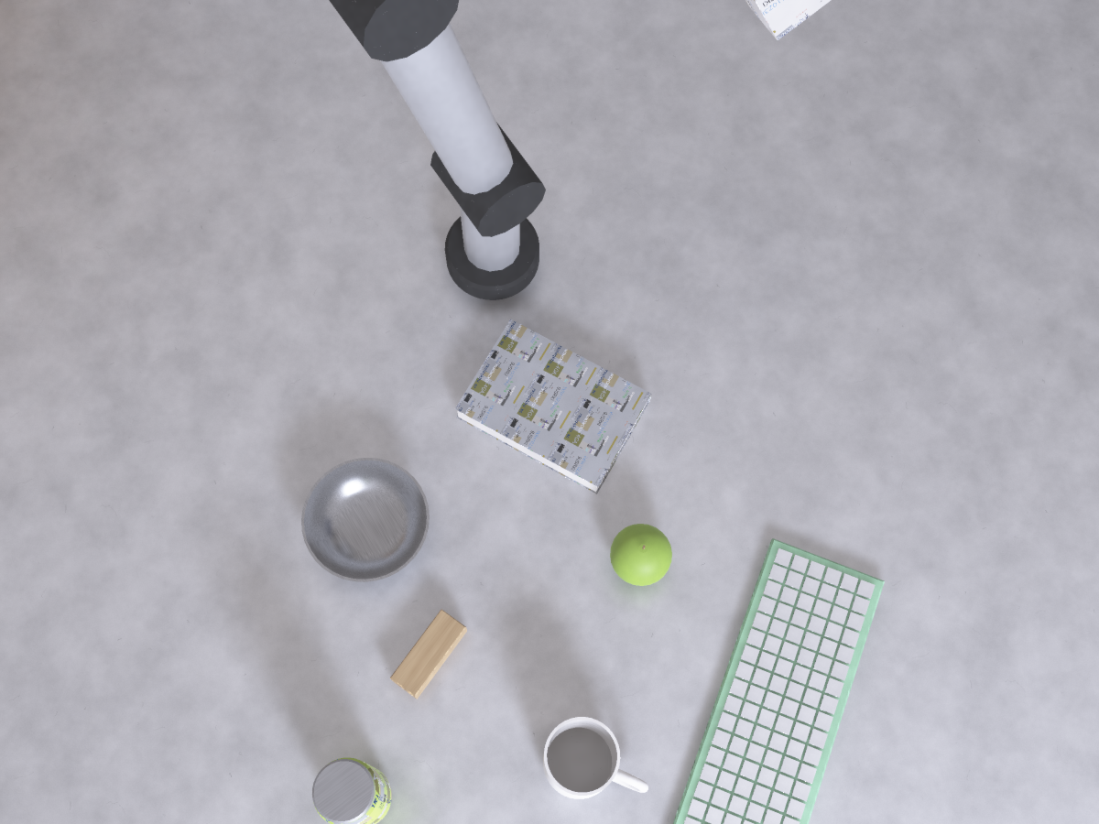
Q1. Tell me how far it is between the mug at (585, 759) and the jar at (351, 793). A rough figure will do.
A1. ~1ft

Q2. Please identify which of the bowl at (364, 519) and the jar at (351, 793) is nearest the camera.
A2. the jar

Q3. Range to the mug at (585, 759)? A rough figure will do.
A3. ~4ft

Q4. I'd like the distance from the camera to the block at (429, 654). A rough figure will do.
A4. ~5ft

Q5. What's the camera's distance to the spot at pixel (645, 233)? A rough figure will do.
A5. ~5ft

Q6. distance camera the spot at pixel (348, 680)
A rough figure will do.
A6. ~5ft

